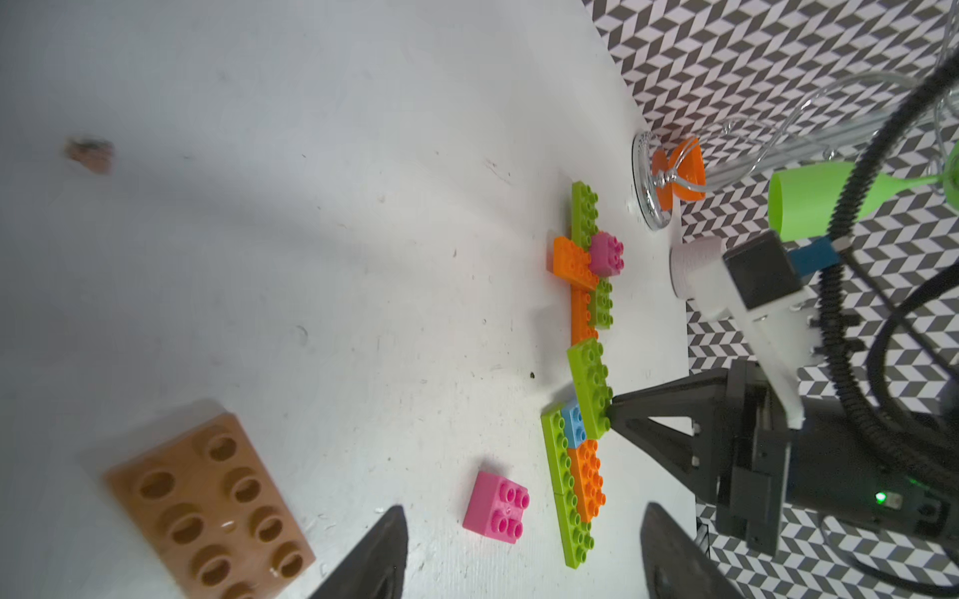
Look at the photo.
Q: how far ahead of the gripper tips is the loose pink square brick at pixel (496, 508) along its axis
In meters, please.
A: 0.073 m forward.
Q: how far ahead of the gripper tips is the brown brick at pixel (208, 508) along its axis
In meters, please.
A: 0.010 m forward.
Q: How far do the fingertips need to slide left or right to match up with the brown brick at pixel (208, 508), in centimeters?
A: Probably 9.8 cm left.
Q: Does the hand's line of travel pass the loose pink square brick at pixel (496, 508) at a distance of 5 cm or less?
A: no
